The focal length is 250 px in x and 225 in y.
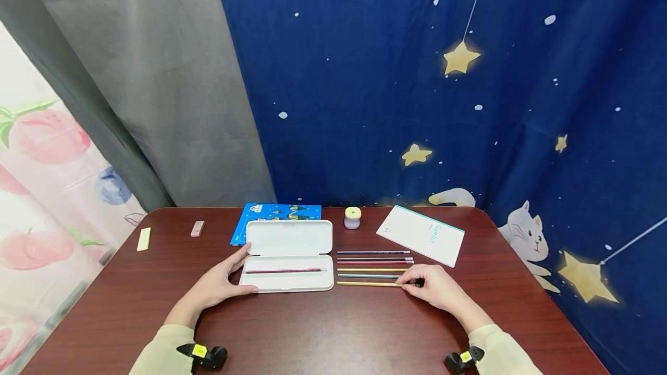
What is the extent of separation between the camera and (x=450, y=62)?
481 mm

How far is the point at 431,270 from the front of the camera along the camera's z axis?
50.3cm

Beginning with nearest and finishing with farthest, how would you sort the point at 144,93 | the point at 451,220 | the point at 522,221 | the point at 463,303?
the point at 463,303
the point at 144,93
the point at 522,221
the point at 451,220

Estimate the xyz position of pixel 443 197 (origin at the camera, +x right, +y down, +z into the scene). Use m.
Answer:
(0.321, 0.036, 0.762)

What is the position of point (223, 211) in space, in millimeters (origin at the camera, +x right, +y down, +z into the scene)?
(-330, 78, 701)

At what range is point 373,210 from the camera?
2.443 feet

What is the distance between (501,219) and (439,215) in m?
0.16

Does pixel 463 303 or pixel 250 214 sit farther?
pixel 250 214

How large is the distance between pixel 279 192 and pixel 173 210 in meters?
0.32

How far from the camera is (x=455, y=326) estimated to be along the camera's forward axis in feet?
1.59

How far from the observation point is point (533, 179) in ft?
1.89

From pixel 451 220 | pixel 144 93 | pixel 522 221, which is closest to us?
pixel 144 93

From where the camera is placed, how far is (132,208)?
630 millimetres

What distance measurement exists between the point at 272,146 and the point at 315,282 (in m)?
0.36

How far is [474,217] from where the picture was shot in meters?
0.74

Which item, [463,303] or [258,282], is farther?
[258,282]

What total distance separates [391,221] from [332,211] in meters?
0.17

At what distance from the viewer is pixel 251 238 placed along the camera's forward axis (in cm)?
57.6

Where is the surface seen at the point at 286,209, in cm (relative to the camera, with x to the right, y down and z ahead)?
(-15.4, 7.1, 71.0)

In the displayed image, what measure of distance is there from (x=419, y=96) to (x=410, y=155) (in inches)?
6.42

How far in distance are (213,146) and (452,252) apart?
2.142ft

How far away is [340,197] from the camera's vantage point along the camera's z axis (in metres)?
0.71

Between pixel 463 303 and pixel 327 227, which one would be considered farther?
pixel 327 227
